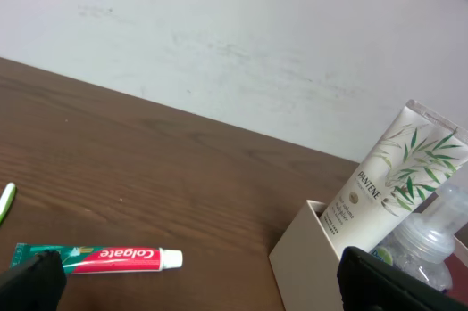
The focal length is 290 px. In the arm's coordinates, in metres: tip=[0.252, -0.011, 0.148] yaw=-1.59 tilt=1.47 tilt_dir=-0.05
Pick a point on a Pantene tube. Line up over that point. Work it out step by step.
Pantene tube: at (422, 150)
Spot straight below the gripper: below the image
Error right in the image ≈ 0.164 m
Error up in the image ≈ 0.117 m
Image right, in the arm's axes = (cos(yaw), sin(yaw)) = (cos(-1.59), sin(-1.59)) = (-0.019, -1.000)
Image up, in the arm's axes = (-sin(yaw), cos(yaw)) = (1.000, -0.019)
Move = error right · image right + error up · image up = 0.164 · (-0.019, -1.000) + 0.117 · (1.000, -0.019) = (0.114, -0.166) m
Target = tip + move = (0.252, -0.011) + (0.114, -0.166) = (0.366, -0.177) m
Distance to move = √(0.114² + (-0.166)²) = 0.201 m
Lined up already (within 0.02 m)? 0.201 ≥ 0.02, so no
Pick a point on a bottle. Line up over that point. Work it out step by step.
Bottle: at (415, 249)
Spot straight below the gripper: below the image
Error right in the image ≈ 0.208 m
Error up in the image ≈ 0.100 m
Image right, in the arm's axes = (cos(yaw), sin(yaw)) = (cos(-1.59), sin(-1.59)) = (-0.019, -1.000)
Image up, in the arm's axes = (-sin(yaw), cos(yaw)) = (1.000, -0.019)
Move = error right · image right + error up · image up = 0.208 · (-0.019, -1.000) + 0.100 · (1.000, -0.019) = (0.096, -0.210) m
Target = tip + move = (0.252, -0.011) + (0.096, -0.210) = (0.348, -0.221) m
Distance to move = √(0.096² + (-0.210)²) = 0.231 m
Lined up already (within 0.02 m)? 0.231 ≥ 0.02, so no
